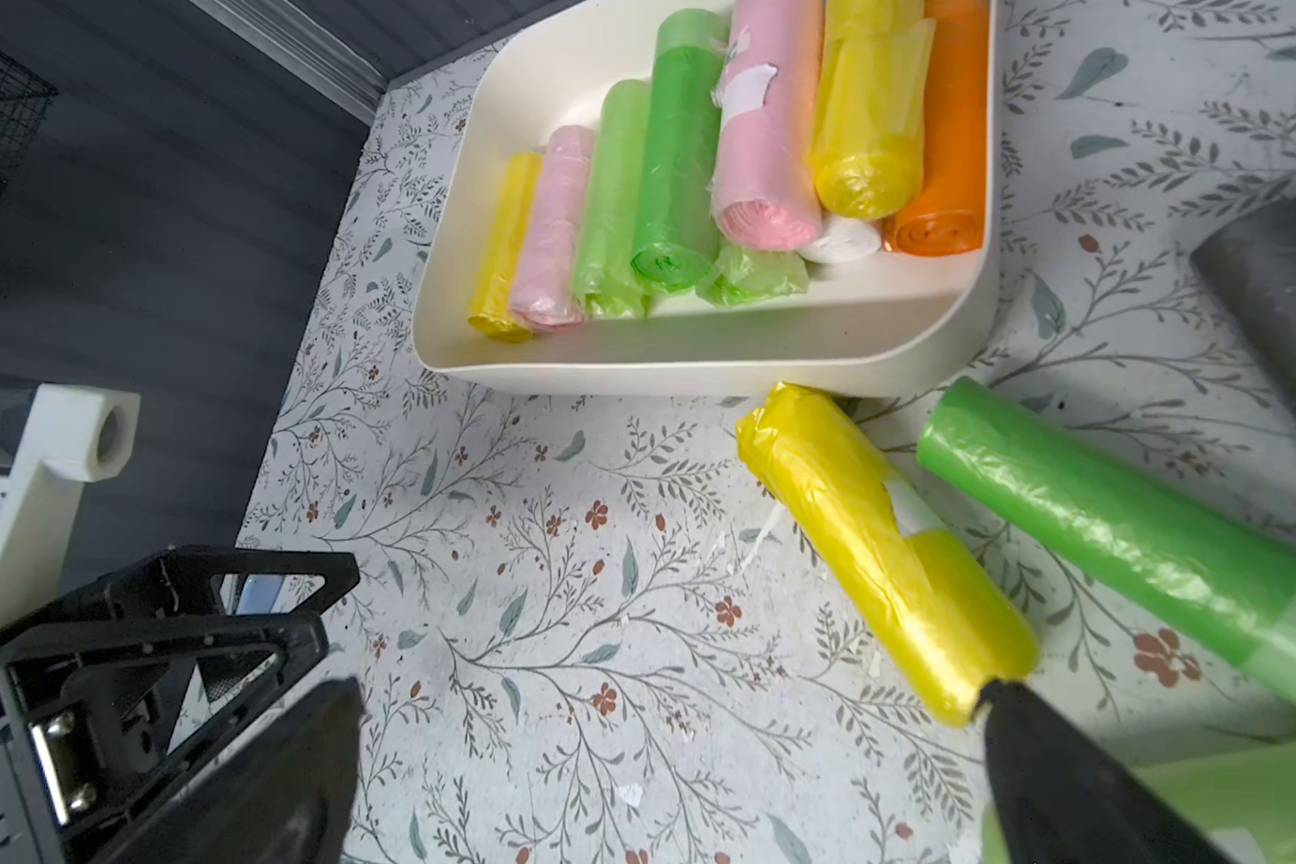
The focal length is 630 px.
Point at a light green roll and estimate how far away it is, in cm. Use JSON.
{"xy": [607, 286], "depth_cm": 38.4}
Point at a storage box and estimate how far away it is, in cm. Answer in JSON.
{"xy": [888, 309], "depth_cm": 32.8}
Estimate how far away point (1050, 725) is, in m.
0.08
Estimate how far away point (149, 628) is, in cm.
19.6
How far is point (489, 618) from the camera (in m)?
0.42
